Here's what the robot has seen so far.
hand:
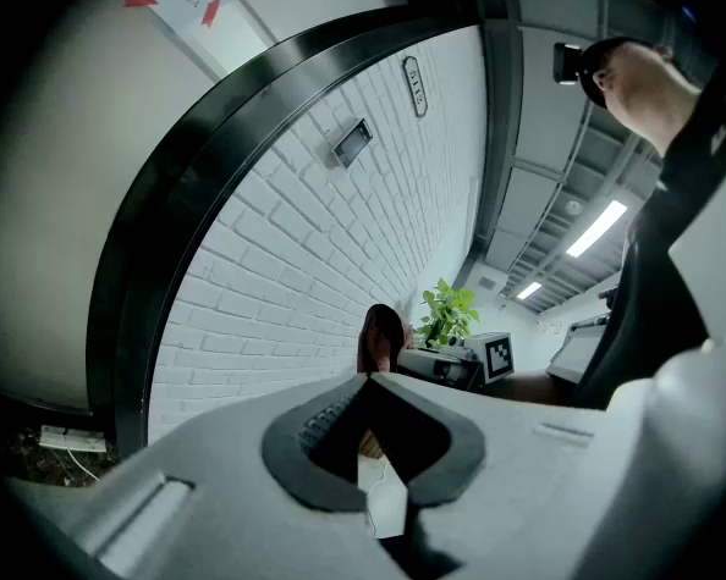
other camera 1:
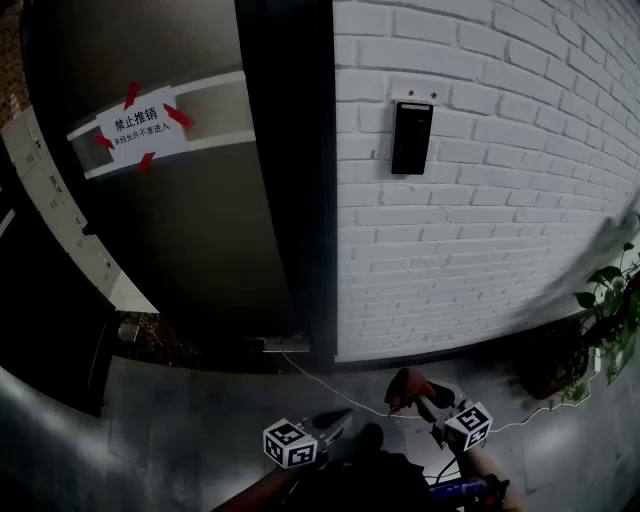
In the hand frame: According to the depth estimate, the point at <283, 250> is 47.1 cm from the camera.
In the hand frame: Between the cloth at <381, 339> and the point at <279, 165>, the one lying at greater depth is the point at <279, 165>.
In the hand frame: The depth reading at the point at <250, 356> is 52.5 cm.
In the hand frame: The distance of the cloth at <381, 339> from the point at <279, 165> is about 42.6 cm.
